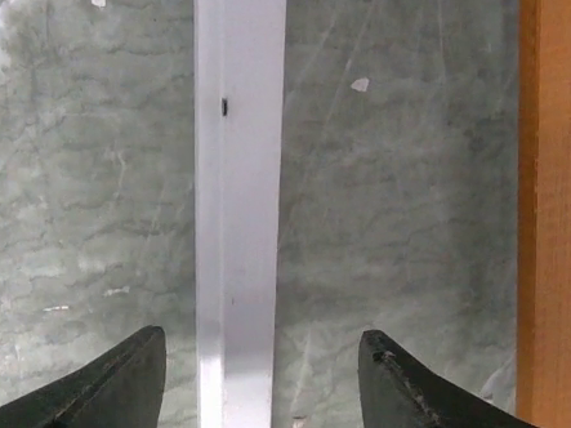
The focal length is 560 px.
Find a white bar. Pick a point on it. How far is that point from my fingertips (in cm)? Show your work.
Where the fingertips would meet: at (262, 341), depth ≈ 14.9 cm
White bar: at (240, 222), depth ≈ 16.1 cm
Ahead = object depth − fingertip depth = 16.1 − 14.9 = 1.2 cm
Right of the fingertips ≈ -0.7 cm
Down from the fingertips ≈ -3.3 cm
Straight-line distance = √(ahead² + right² + down²) = √(1.2² + (-0.7)² + (-3.3)²) = 3.6 cm
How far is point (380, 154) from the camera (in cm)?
17.5
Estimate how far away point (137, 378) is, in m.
0.119
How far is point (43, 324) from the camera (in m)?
0.160
